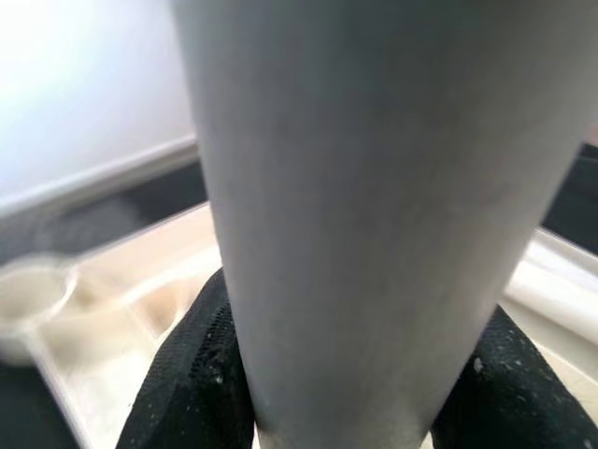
1. Find out if the point at (43,279) is farther than 500 mm from the camera
Reply YES or NO.
NO
2. Find out if the point at (567,298) is farther than 530 mm from the camera
Reply YES or NO.
NO
3. Find out if the point at (205,297) is farther than 160 mm from the camera
Reply YES or NO.
NO
4. Find out if the point at (448,413) is farther than 40 mm from the camera
Reply YES or NO.
YES
